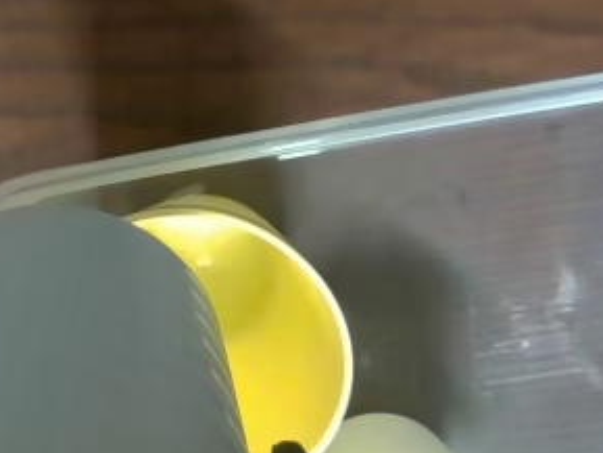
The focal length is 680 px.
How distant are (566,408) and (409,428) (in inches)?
2.59

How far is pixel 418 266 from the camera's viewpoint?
249mm

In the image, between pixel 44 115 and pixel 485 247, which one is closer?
pixel 44 115

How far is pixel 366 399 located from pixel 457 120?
10.7 centimetres

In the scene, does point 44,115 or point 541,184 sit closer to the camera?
point 44,115

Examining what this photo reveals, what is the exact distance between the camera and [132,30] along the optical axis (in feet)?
0.738

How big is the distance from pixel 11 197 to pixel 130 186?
42 mm

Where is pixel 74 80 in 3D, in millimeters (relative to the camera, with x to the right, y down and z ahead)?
(-78, -50, 226)

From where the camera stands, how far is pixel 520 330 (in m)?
0.257

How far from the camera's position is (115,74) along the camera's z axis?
22.7cm

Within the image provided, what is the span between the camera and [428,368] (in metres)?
0.257

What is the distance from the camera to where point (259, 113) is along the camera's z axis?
234 mm

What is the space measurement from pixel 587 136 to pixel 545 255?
4.4 centimetres

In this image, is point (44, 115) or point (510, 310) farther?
point (510, 310)

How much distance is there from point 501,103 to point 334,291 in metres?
0.087

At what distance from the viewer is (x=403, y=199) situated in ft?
0.799

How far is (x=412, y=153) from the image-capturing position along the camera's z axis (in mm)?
241

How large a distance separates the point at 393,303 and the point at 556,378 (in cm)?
6.9

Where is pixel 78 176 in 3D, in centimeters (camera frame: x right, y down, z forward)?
(-7.8, -1.7, 23.1)

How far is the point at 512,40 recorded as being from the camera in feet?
0.781

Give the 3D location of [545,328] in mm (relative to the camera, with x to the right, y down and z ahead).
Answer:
(89, 38, 258)
